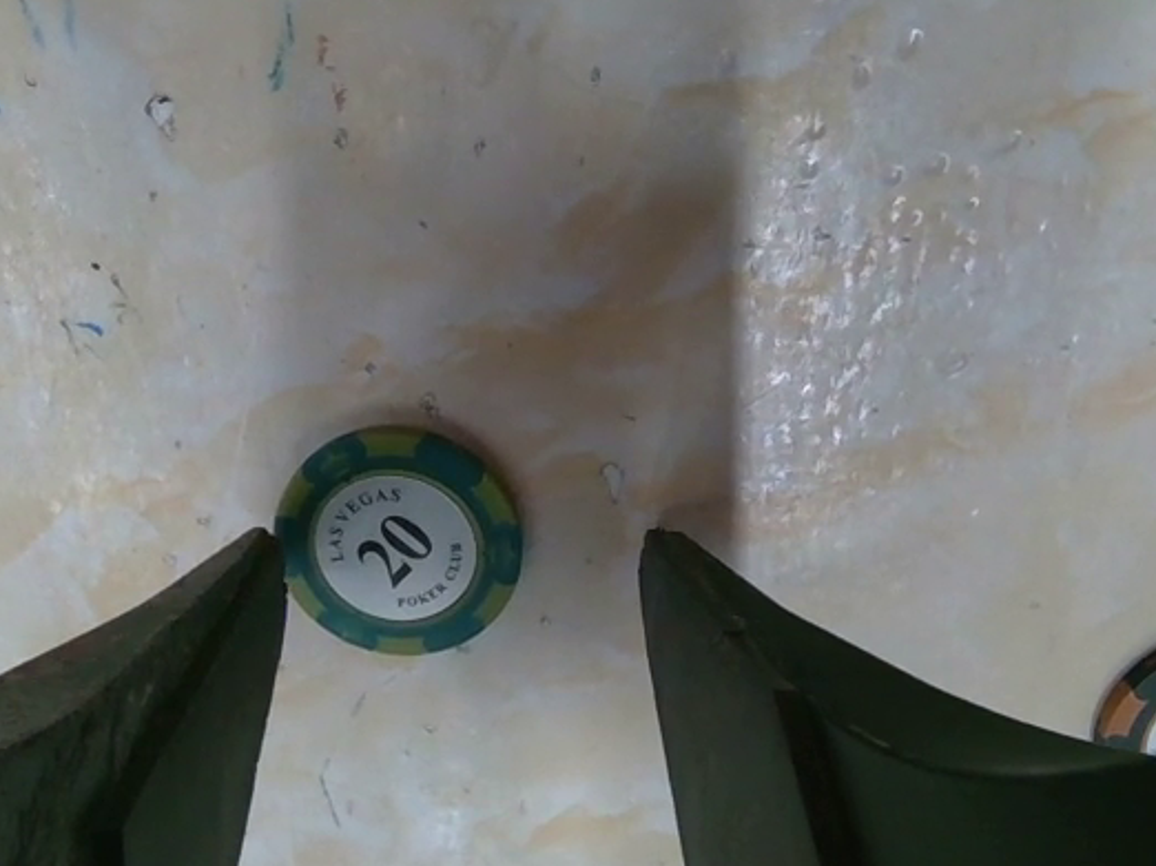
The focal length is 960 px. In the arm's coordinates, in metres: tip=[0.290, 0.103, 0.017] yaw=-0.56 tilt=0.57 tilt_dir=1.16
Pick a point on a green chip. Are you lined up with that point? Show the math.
Green chip: at (397, 514)
Spot straight below the gripper: (468, 540)
Error right in the picture ≈ -0.011 m
Error up in the picture ≈ 0.005 m
Picture right, in the arm's axes = (cos(yaw), sin(yaw)) = (cos(-0.56), sin(-0.56)) = (0.847, -0.531)
Picture up, in the arm's axes = (-sin(yaw), cos(yaw)) = (0.531, 0.847)
Move = error right × picture right + error up × picture up = -0.011 × (0.847, -0.531) + 0.005 × (0.531, 0.847) = (-0.007, 0.010) m
New position = tip + move = (0.290, 0.103) + (-0.007, 0.010) = (0.283, 0.113) m
Distance to move = √((-0.007)² + 0.010²) = 0.012 m
Lined up (within 0.02 m)? 0.012 < 0.02, so yes
